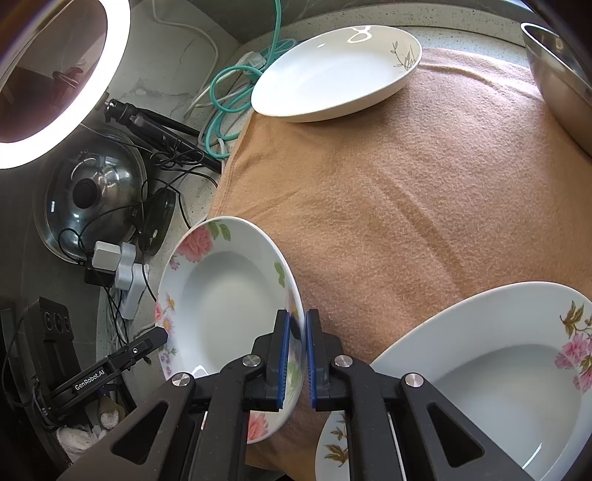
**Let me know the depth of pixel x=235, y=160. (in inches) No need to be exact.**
Roughly 8 inches.

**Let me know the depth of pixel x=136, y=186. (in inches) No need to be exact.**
Roughly 16 inches.

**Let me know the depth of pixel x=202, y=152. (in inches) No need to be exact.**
Roughly 10 inches.

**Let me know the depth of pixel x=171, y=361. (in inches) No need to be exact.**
Roughly 7 inches.

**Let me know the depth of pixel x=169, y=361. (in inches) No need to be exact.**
Roughly 7 inches.

